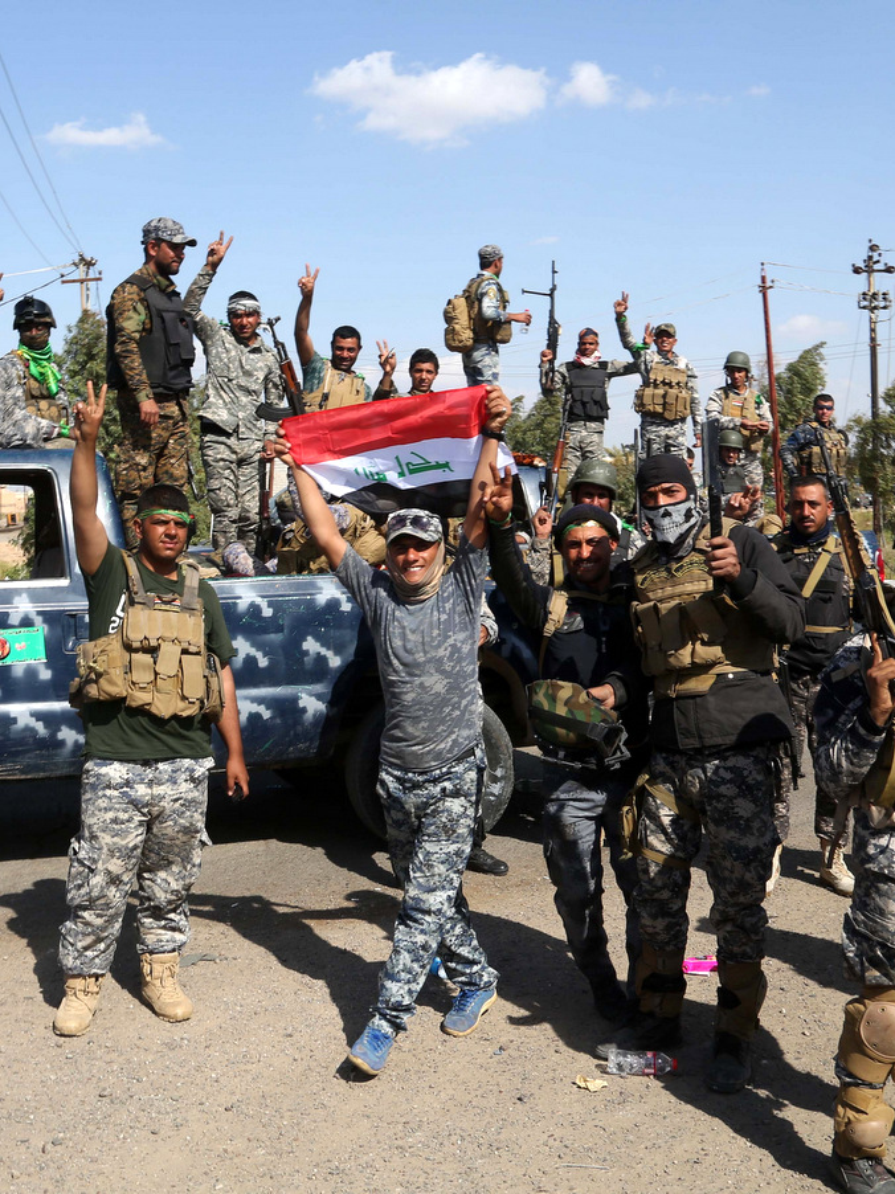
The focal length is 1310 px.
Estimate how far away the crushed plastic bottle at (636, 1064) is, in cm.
425.8
